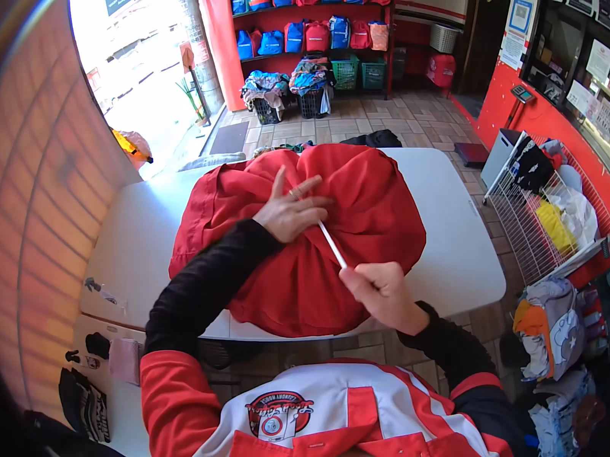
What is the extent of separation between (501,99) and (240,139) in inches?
115.94

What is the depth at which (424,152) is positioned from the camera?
88.8 cm

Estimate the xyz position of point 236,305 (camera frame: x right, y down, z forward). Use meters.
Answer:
(-0.124, 0.135, 0.388)

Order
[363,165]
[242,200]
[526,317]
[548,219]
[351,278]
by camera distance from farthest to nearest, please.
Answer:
[548,219] > [526,317] > [242,200] > [363,165] > [351,278]

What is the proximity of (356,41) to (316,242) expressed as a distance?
2.807m

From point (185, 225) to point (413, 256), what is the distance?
0.424m

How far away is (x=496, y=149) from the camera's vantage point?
1.434 m

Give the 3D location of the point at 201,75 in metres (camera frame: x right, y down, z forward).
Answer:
(-1.724, -2.401, 2.881)

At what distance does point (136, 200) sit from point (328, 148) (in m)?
1.288

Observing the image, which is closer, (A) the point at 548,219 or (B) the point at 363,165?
(B) the point at 363,165

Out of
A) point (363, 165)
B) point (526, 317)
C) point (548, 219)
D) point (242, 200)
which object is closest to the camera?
point (363, 165)

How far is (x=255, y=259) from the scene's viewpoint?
0.354m

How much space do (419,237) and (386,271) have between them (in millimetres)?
188

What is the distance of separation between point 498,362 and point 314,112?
2.909 meters

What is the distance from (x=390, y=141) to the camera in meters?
1.243

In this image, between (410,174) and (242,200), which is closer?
(242,200)

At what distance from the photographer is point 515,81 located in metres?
1.200

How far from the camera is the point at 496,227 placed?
145.1 cm

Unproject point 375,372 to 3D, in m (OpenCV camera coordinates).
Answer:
(0.079, 0.173, 0.232)

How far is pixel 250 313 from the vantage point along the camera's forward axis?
385mm

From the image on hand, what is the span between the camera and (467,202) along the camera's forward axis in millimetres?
738

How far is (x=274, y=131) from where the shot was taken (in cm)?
242.8

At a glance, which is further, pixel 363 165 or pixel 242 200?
pixel 242 200
